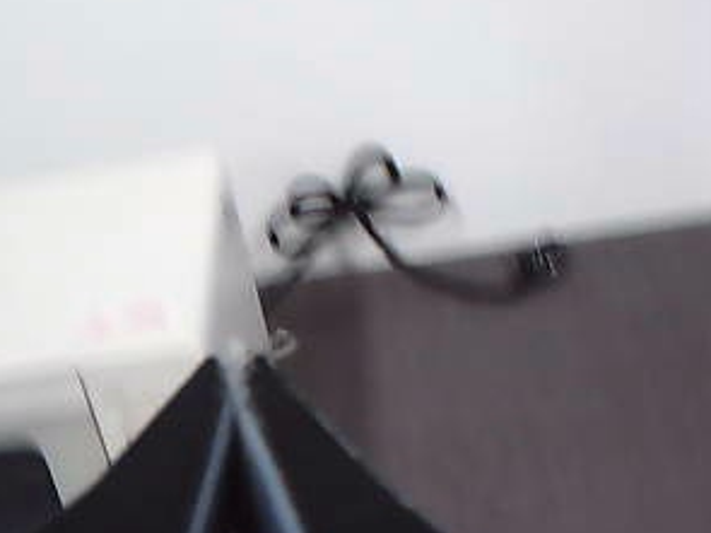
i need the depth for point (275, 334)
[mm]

872 mm.

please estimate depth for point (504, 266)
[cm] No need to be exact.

91 cm.

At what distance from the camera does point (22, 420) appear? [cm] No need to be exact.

54 cm.

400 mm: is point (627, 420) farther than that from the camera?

Yes.

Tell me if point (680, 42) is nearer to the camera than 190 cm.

Yes.

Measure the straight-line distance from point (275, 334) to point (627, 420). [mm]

275 mm.

